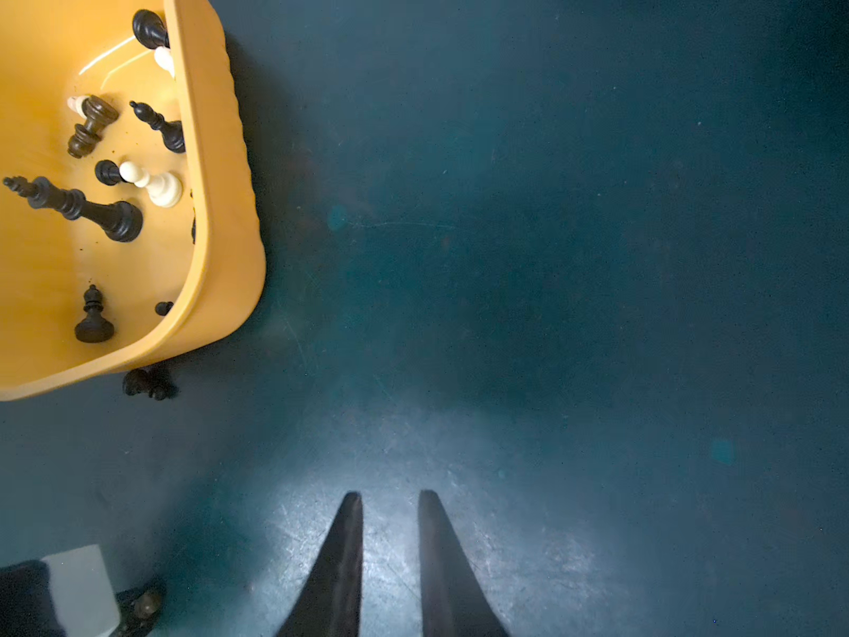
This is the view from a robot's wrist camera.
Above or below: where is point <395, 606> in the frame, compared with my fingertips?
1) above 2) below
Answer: 2) below
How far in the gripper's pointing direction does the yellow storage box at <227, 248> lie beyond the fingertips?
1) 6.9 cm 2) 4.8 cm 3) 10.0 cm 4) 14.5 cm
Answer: 3) 10.0 cm
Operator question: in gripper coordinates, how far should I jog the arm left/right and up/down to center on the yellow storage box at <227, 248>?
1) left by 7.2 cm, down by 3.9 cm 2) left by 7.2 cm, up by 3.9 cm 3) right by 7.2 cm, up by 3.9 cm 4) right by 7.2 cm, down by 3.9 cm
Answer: 2) left by 7.2 cm, up by 3.9 cm
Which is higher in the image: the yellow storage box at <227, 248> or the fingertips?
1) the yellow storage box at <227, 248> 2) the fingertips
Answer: 1) the yellow storage box at <227, 248>
